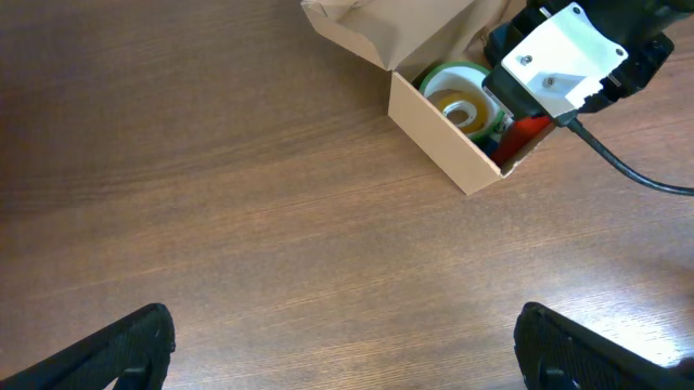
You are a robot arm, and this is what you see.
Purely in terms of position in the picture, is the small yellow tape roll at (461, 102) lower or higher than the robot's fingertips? higher
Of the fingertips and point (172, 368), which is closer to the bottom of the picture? point (172, 368)
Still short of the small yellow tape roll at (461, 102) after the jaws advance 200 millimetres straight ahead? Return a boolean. true
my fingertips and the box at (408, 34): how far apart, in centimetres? 30.5
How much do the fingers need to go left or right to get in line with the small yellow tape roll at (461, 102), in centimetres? right by 12.9
